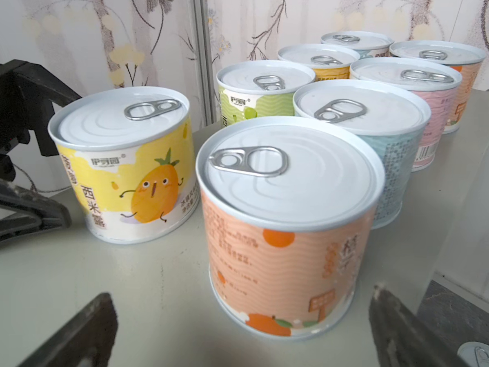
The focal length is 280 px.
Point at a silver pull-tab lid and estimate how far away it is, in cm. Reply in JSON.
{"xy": [227, 159], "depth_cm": 12.2}
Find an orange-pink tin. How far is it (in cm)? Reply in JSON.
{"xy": [290, 175], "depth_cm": 11.2}
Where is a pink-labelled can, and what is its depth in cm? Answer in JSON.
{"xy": [434, 81], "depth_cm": 19.5}
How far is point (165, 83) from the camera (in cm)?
81.1
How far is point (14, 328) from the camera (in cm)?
12.4
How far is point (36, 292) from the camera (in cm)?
13.8
